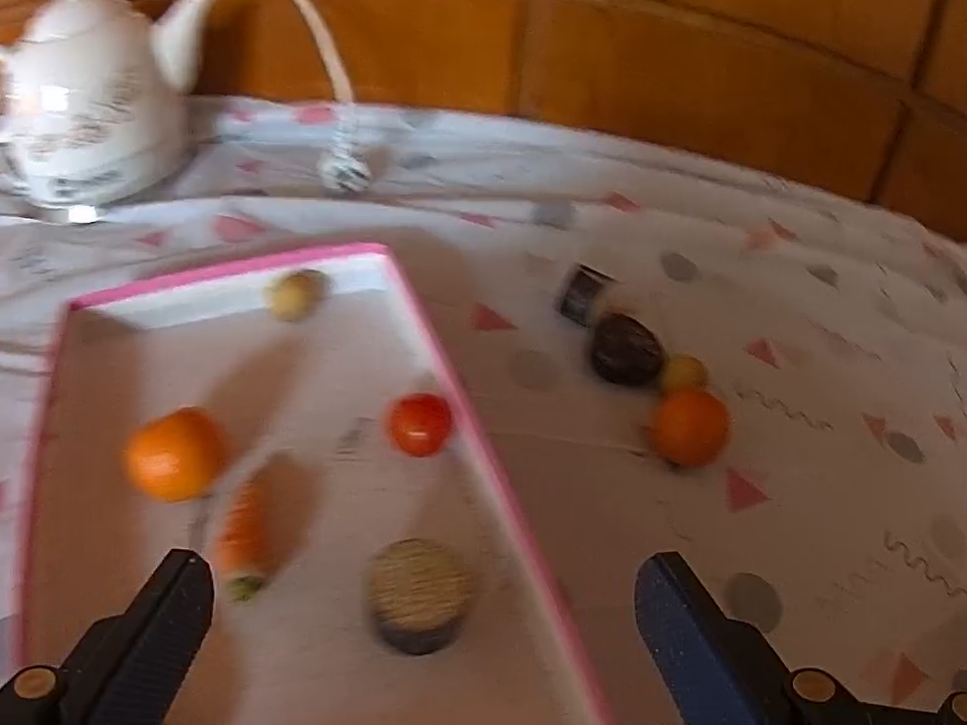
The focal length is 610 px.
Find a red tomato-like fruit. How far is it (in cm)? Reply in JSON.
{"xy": [421, 424], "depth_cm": 25.7}
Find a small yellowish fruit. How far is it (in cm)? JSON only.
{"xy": [684, 372], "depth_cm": 30.4}
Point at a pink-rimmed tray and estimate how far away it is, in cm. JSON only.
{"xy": [508, 511], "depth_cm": 22.1}
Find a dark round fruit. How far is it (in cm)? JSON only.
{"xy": [625, 347], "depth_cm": 31.4}
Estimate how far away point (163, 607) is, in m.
0.089
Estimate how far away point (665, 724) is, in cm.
19.1
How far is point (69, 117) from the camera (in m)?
0.357
